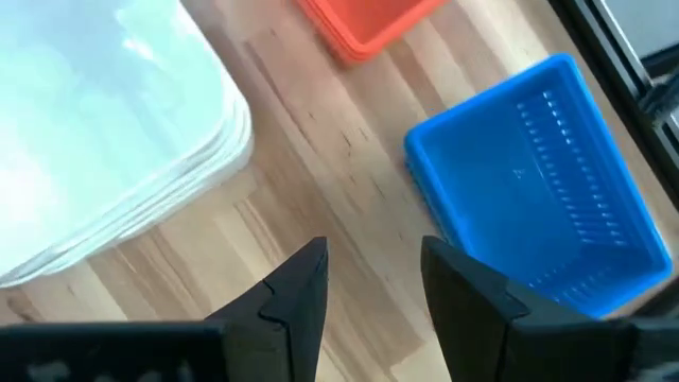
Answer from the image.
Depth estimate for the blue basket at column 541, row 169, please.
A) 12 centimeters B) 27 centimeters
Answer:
B)
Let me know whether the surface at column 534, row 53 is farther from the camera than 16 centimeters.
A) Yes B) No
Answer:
A)
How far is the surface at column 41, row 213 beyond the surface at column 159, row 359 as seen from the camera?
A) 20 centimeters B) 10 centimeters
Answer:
A)
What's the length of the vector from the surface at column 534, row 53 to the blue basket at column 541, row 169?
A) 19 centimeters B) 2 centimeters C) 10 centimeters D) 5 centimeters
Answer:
C)
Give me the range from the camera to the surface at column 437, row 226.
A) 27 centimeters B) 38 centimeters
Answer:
A)
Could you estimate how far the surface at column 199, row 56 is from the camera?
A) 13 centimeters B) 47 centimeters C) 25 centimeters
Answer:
C)
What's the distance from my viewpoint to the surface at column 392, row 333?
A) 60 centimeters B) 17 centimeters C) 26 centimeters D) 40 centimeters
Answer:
C)
